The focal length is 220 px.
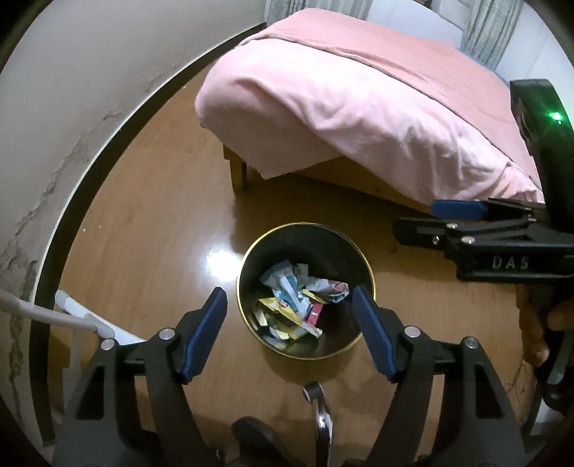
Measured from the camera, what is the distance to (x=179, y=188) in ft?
2.269

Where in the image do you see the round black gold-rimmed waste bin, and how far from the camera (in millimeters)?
(251, 259), 395 millimeters

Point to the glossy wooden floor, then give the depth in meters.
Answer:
(161, 216), 0.635 meters

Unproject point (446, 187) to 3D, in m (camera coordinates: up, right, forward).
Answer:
(0.108, 0.368, 0.405)

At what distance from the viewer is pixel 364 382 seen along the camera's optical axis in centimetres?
51.3

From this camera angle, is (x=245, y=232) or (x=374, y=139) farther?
(x=245, y=232)

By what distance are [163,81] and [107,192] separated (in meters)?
0.657

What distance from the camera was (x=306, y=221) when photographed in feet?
2.329

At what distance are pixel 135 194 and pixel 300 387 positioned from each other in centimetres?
82.4

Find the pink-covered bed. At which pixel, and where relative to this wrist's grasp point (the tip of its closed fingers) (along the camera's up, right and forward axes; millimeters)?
(341, 90), offset (287, 95, 190)

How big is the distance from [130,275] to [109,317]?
0.501ft

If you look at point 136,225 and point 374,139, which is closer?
point 374,139

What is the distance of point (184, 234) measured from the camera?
623 millimetres

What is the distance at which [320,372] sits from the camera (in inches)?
20.30

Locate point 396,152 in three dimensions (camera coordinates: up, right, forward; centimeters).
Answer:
(15.3, 20.4, 35.8)

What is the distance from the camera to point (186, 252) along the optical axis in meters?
0.600

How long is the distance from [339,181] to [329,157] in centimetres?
18.4

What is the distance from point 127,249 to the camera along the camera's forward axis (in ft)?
1.853

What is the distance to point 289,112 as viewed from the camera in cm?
31.7

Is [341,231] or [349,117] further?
[341,231]
